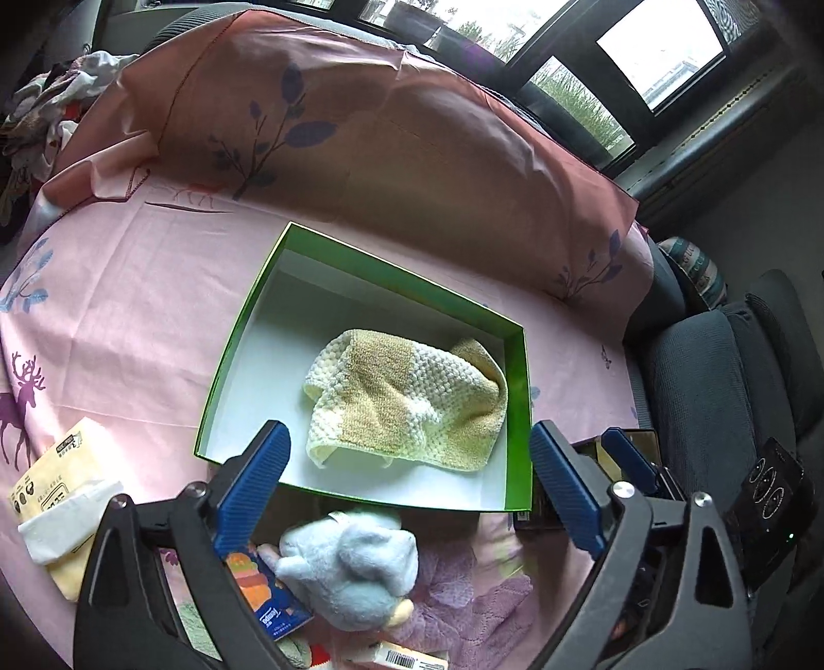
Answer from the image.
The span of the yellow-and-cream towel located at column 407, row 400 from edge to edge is 10.8 centimeters.
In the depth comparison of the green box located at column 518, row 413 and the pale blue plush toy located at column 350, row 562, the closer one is the pale blue plush toy.
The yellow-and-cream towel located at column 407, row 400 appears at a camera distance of 27.0 centimeters.
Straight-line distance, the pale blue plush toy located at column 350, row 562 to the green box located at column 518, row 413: 22.3 centimeters.
